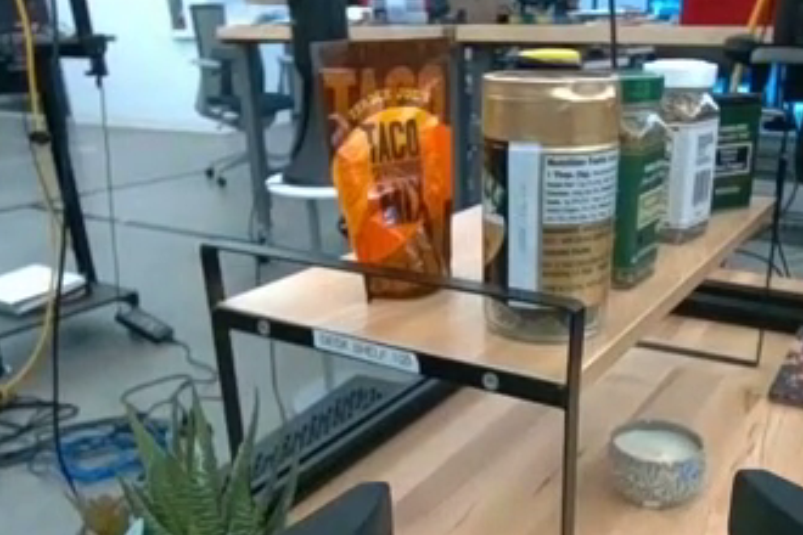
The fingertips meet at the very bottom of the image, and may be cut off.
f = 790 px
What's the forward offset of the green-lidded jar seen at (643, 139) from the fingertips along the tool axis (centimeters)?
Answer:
31.1 cm from the fingertips.
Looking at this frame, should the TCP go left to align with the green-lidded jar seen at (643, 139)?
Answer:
No
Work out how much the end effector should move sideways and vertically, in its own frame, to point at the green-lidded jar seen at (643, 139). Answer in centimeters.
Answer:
Go 6.4 cm to the right and 3.5 cm up.
